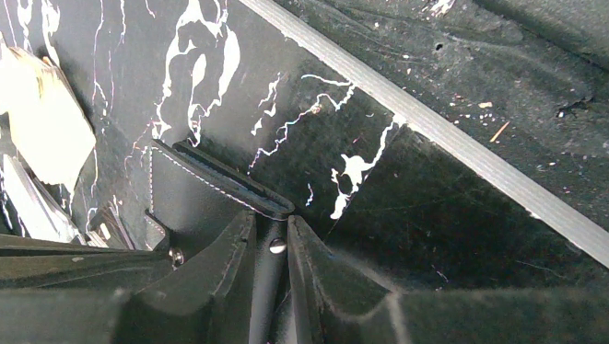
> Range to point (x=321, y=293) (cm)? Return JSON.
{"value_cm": 7.5}
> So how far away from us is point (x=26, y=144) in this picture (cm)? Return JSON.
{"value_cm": 28.1}
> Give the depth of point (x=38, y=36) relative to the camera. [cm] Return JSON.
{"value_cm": 25.3}
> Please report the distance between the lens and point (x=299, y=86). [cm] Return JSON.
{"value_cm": 13.2}
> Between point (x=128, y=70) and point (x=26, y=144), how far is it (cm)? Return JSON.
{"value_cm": 15.0}
